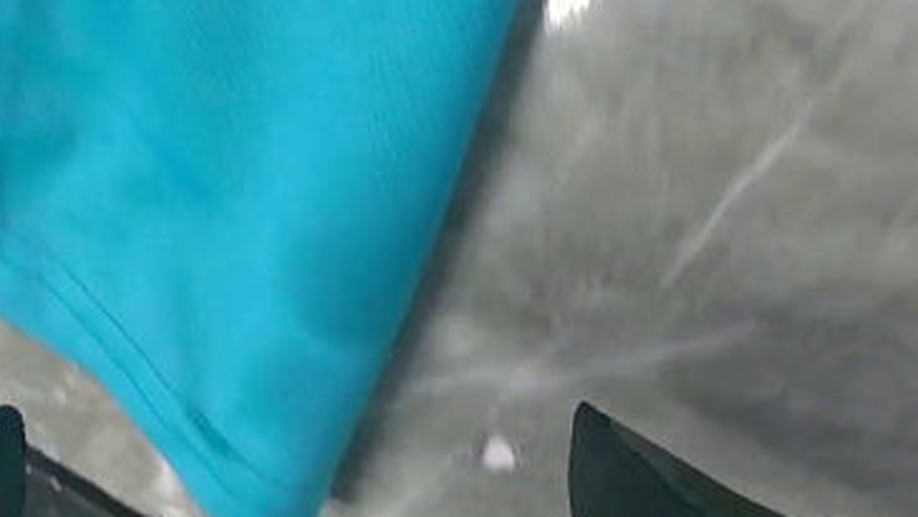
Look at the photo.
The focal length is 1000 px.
For alignment with the teal cloth at 92,16, would you move the gripper left or right?
left

How far ahead of the fingertips is the teal cloth at 92,16, measured along the gripper's pointing direction? Measure in mm.
78

